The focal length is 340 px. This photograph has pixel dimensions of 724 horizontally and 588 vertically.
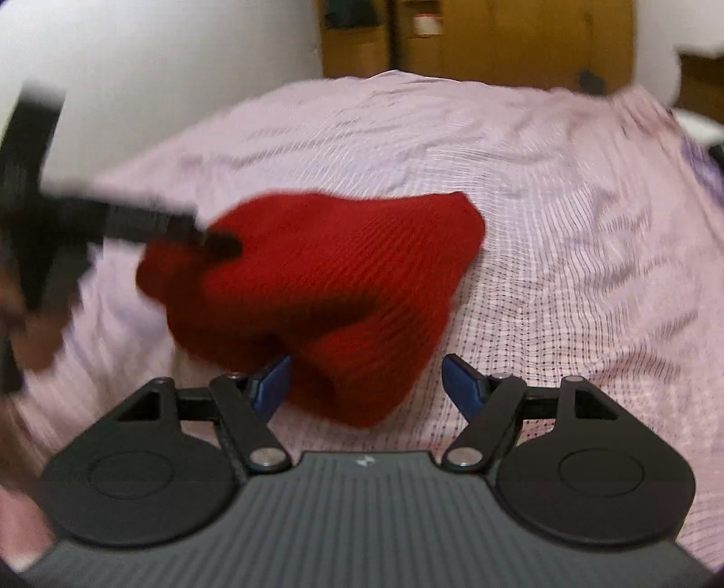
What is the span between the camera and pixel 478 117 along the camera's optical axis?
74.2cm

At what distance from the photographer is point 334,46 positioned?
2.94 metres

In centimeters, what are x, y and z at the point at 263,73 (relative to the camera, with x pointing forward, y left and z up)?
(250.7, 97.0, 191.9)

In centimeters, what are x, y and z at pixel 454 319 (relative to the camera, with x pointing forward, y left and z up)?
(26.6, -6.8, -2.8)

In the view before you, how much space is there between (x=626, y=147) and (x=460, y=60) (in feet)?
7.54

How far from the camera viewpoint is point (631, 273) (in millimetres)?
300

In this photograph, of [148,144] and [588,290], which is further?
[148,144]

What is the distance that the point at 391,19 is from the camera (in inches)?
100.99

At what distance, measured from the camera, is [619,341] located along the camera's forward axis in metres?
0.22

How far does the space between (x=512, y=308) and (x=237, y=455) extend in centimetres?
25.5

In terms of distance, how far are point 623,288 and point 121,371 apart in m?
0.50

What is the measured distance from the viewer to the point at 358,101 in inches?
39.54

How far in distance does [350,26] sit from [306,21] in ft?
2.19

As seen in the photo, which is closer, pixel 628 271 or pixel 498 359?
pixel 498 359

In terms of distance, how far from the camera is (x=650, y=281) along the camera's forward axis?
28.4 centimetres

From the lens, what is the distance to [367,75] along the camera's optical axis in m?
2.98

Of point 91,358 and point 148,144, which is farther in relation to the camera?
point 148,144

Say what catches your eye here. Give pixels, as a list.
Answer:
- sweater [326, 290]
